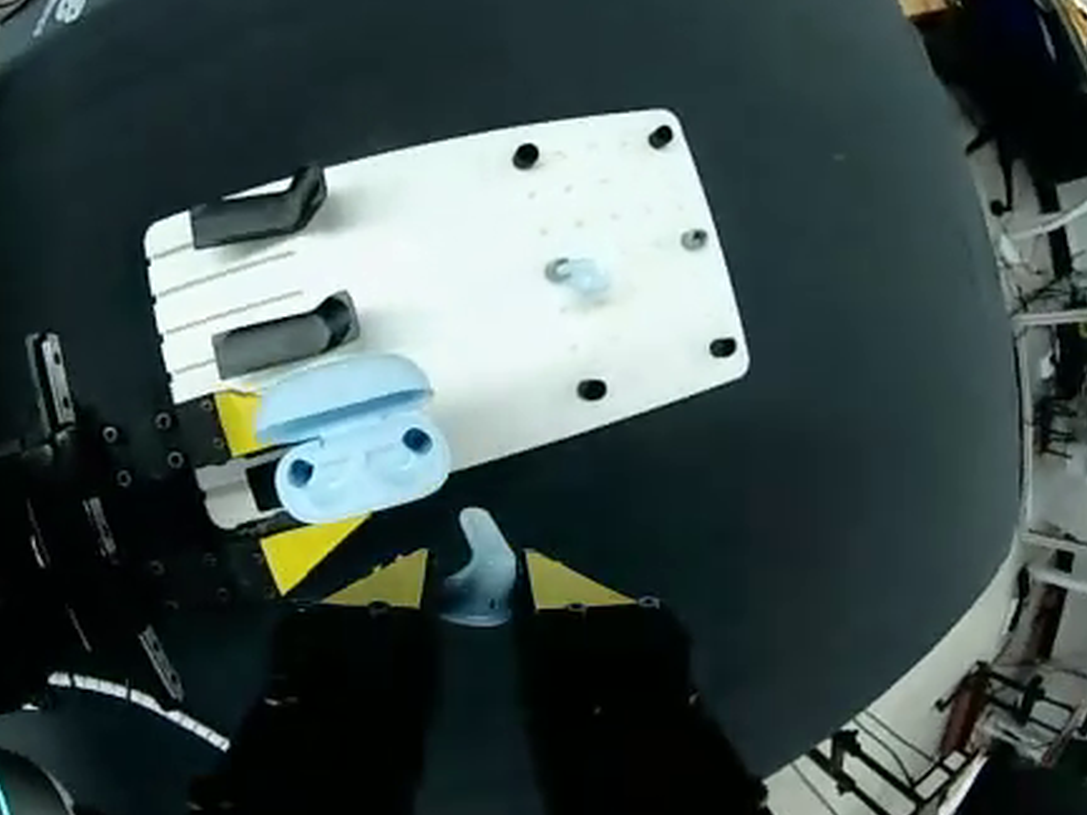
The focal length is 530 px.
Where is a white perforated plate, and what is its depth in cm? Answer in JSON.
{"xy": [444, 237], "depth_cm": 25.1}
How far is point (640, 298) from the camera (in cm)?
26.4
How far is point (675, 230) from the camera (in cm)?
26.8
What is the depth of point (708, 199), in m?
0.279
